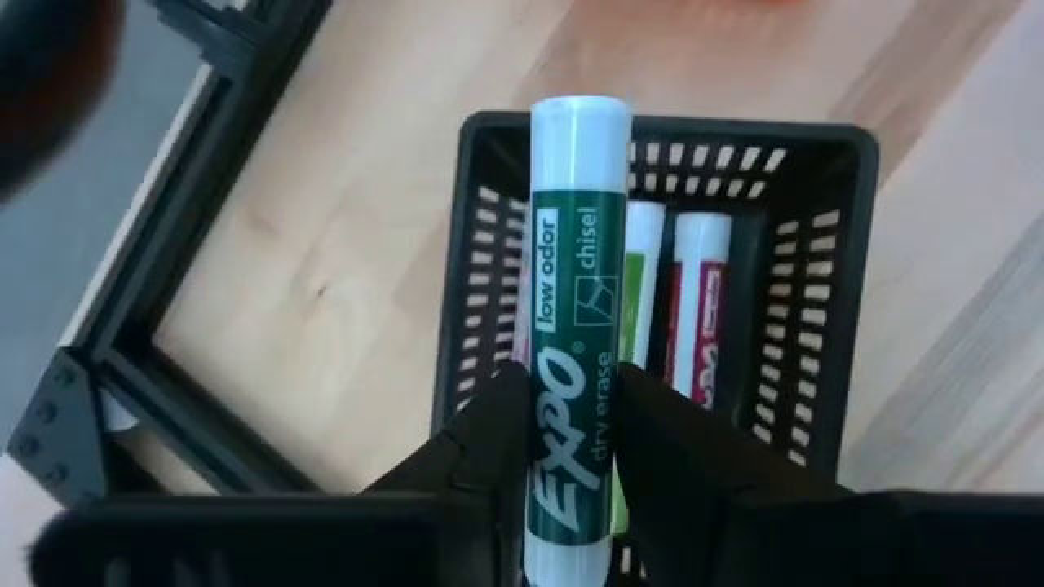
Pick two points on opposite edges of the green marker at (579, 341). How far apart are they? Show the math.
Physical span ≈ 1.5 cm
Edge pixels: (531, 340), (618, 342)
Span in pixels = √((618 − 531)² + (342 − 340)²) = 87 px
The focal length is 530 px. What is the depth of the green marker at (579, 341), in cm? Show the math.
Distance = focal length × physical span / span in pixels = 530 × 1.5 / 87 = 9.1 cm
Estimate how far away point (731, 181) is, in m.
0.178
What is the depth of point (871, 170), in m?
0.133
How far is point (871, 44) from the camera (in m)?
0.179
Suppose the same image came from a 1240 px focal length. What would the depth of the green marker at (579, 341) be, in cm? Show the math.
Distance = focal length × physical span / span in pixels = 1240 × 1.5 / 87 = 21.4 cm
